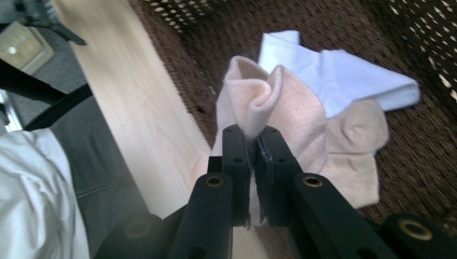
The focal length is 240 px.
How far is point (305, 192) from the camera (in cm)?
6.5
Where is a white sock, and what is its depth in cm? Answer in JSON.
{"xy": [346, 72], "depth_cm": 27.9}
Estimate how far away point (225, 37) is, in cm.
33.6
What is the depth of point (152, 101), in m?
0.36
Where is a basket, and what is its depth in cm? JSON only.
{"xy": [420, 157], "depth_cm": 27.5}
